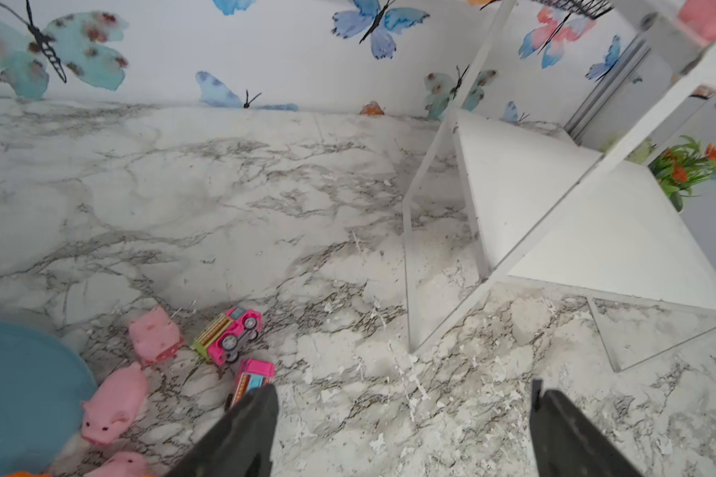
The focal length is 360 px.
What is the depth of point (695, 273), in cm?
36.6
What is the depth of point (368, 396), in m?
0.342
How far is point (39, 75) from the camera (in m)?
0.393
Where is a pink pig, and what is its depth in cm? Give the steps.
Location: (112, 409)
Endpoints: (98, 388), (133, 422)
Apparent size = sqrt((133 - 98)^2 + (422 - 388)^2) = 49 px
Real size: about 3.4 cm
Depth = focal length * real size / apparent size = 360 * 3.4 / 49 = 25.0 cm
